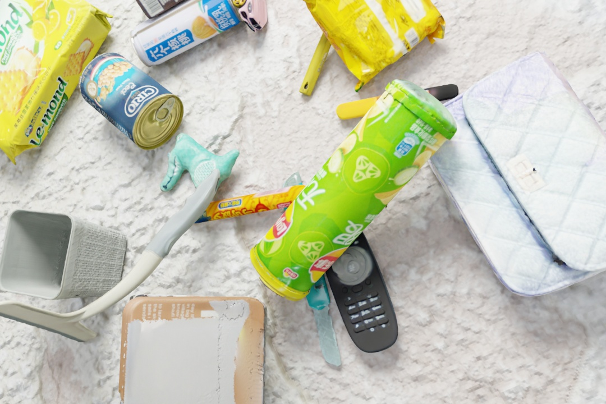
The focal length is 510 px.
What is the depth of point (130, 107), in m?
0.589
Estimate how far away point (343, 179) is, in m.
0.438
